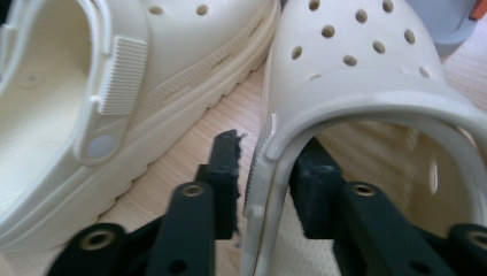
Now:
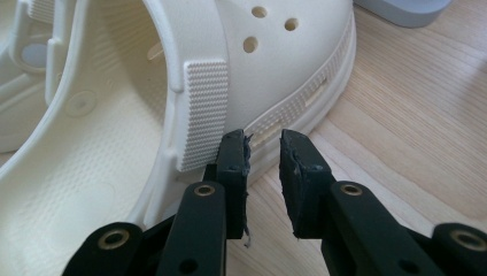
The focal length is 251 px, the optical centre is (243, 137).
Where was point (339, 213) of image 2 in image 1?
on the gripper
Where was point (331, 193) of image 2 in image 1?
on the gripper
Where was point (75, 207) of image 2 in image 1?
out of view
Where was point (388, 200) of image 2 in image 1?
hidden
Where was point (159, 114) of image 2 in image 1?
hidden
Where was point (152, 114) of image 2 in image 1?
hidden
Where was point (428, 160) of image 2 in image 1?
out of view
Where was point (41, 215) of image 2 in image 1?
out of view
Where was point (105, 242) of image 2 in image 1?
on the gripper
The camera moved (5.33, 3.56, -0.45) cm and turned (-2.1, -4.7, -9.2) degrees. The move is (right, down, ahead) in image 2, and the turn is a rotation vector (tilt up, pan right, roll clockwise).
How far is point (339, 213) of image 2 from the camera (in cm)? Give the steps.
Match in image 1: it moves with the camera, so can't triangulate
Estimated depth ≈ 6.3 cm
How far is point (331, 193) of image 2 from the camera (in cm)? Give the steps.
Match in image 1: it moves with the camera, so can't triangulate
Estimated depth ≈ 6.9 cm
